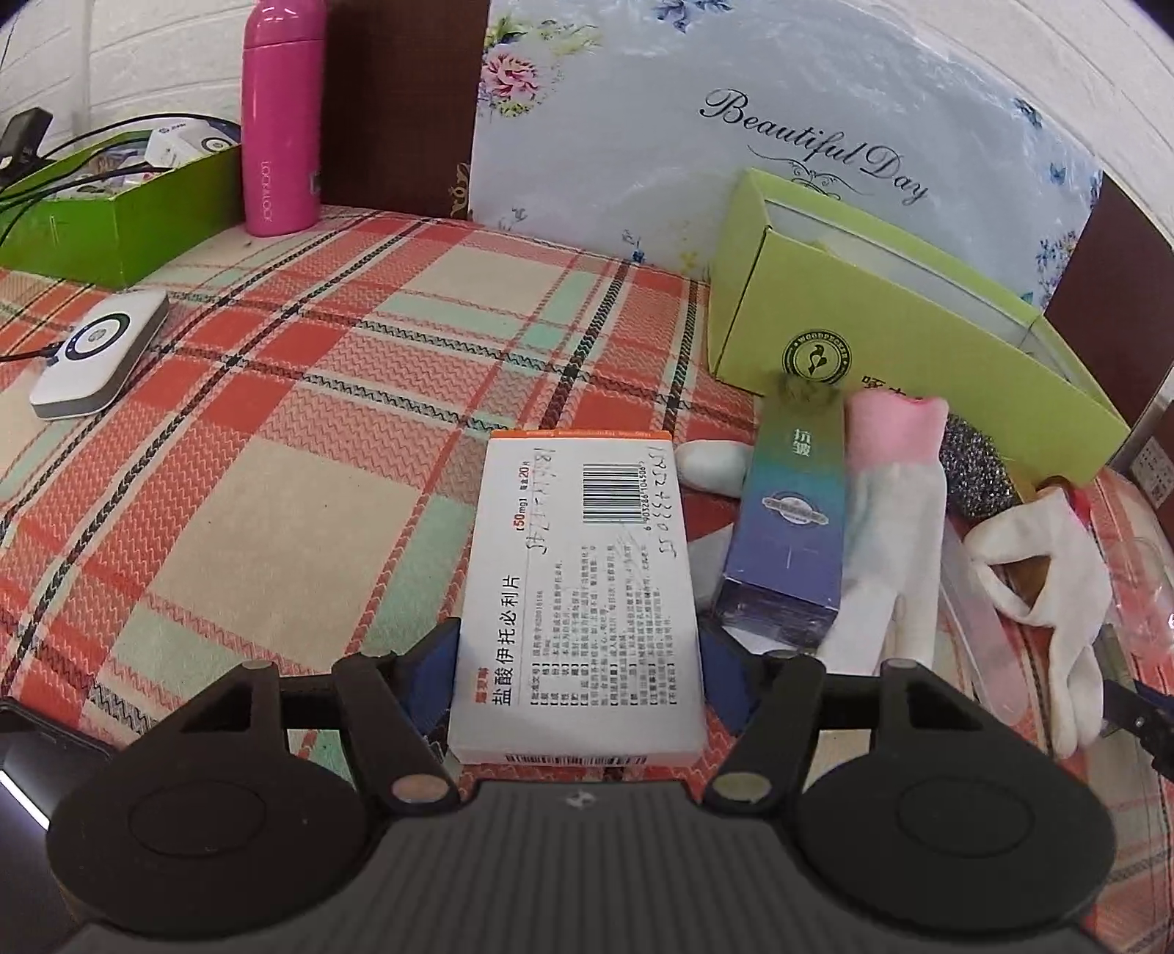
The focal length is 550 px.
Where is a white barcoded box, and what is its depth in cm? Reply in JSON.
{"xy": [577, 660], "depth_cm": 12.3}
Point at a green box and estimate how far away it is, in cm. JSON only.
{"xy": [821, 289], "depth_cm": 22.4}
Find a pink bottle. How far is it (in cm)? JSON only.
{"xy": [279, 200], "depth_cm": 32.1}
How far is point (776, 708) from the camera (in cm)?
7.8
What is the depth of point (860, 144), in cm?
28.5
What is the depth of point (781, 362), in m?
0.26
